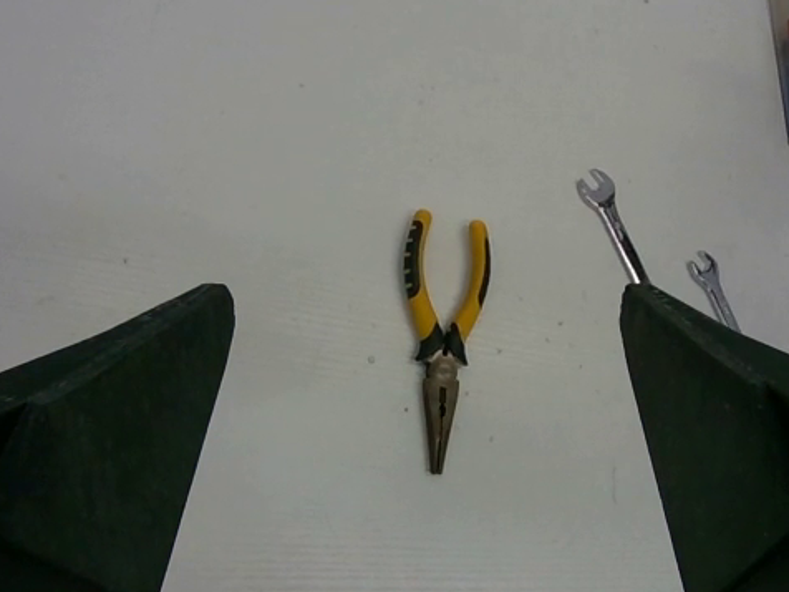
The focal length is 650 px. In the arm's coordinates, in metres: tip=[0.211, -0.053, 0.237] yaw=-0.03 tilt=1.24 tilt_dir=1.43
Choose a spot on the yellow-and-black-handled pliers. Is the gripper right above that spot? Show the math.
Yellow-and-black-handled pliers: at (440, 350)
Spot straight below the gripper: (310, 389)
Error right in the image ≈ 0.075 m
Error up in the image ≈ 0.024 m
Image right, in the arm's axes = (cos(yaw), sin(yaw)) = (cos(-0.03), sin(-0.03)) = (1.000, -0.030)
Image up, in the arm's axes = (-sin(yaw), cos(yaw)) = (0.030, 1.000)
Move = error right × image right + error up × image up = 0.075 × (1.000, -0.030) + 0.024 × (0.030, 1.000) = (0.076, 0.022) m
New position = tip + move = (0.211, -0.053) + (0.076, 0.022) = (0.287, -0.031) m
Distance to move = √(0.076² + 0.022²) = 0.079 m
Lined up (within 0.02 m)? 0.079 ≥ 0.02, so no
